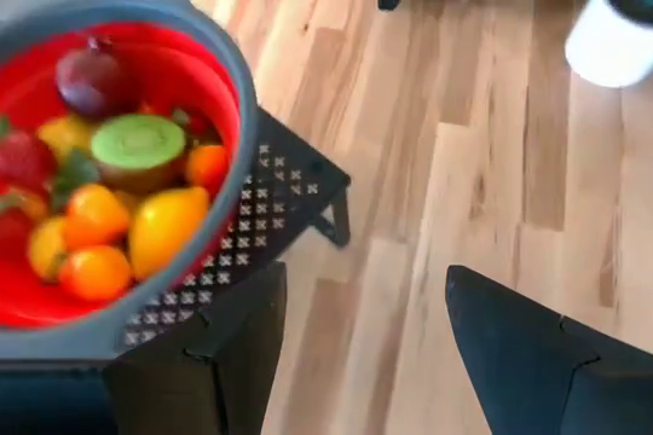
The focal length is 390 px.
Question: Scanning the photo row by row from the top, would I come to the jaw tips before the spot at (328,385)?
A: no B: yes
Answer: B

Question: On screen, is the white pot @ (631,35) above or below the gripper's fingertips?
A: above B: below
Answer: A

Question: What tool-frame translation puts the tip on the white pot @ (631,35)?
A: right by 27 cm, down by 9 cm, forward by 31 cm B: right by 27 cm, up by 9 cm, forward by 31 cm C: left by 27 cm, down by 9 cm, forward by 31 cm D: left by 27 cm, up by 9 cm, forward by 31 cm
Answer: B

